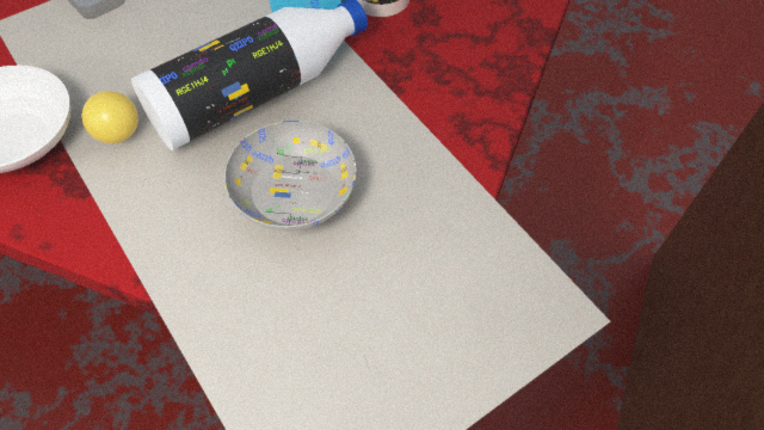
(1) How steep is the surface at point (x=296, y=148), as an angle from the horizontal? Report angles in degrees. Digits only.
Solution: 41
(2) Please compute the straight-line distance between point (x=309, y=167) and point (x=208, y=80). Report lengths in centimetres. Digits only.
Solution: 10
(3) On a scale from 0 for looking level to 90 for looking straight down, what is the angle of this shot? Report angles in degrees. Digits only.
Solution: 57
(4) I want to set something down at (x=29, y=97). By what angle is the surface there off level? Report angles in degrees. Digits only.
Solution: 36
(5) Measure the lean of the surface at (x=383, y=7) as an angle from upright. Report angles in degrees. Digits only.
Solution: 1
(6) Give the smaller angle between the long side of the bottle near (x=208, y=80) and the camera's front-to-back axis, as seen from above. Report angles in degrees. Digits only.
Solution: 53
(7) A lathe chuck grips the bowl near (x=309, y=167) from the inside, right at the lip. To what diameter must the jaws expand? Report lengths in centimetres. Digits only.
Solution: 10
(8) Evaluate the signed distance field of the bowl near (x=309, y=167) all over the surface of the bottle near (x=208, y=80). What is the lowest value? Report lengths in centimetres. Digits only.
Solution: 3
